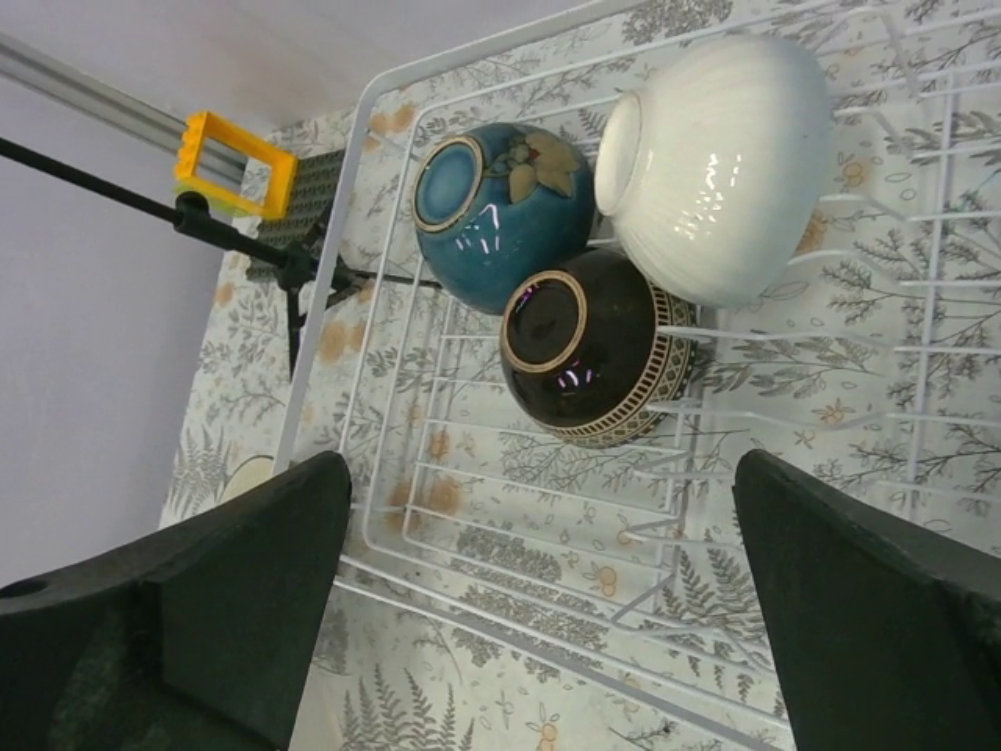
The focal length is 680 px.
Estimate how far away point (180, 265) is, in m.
0.773
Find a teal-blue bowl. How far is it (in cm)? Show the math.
Location: (502, 188)
Endpoints: (428, 260), (575, 149)
Size in the image = √((575 − 428)² + (260 − 149)²) = 184 px
True size ≈ 11.0 cm
Depth = focal length × true size ÷ size in the image = 680 × 11.0 ÷ 184 = 40.7 cm
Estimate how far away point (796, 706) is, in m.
0.114
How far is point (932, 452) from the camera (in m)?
0.300
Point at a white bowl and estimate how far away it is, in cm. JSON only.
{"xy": [715, 152], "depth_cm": 25.7}
